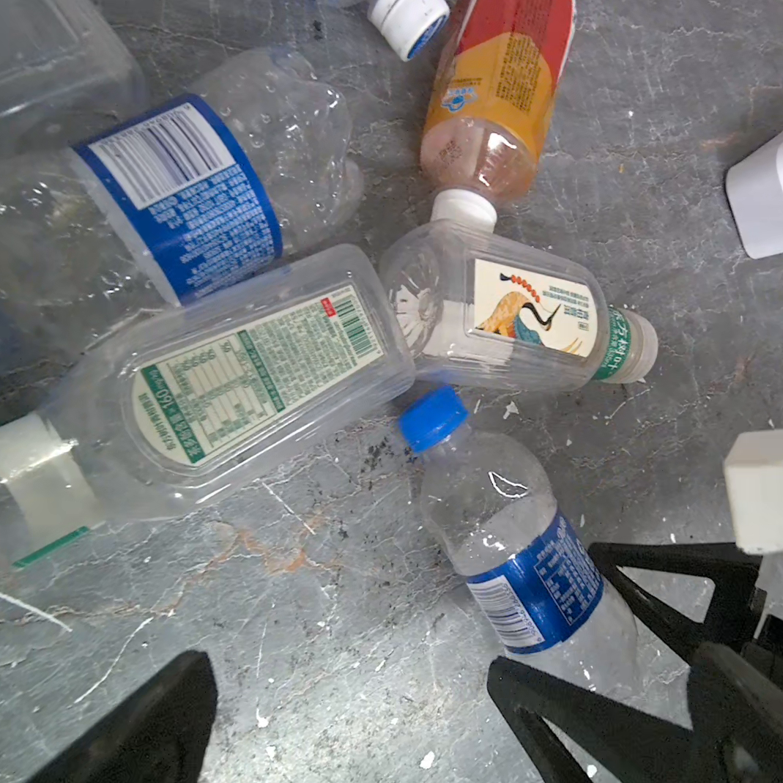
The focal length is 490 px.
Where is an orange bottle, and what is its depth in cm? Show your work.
Location: (506, 48)
Edges: (434, 86), (550, 115)
Apparent span = sqrt((550 - 434)^2 + (115 - 86)^2) = 120 px
Physical span: about 5.6 cm
Depth = focal length * physical span / apparent span = 490 * 5.6 / 120 = 22.9 cm
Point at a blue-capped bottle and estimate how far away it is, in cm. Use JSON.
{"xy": [100, 231], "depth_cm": 14.3}
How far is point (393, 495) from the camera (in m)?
0.239
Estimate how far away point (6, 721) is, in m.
0.165
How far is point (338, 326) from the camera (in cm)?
17.0
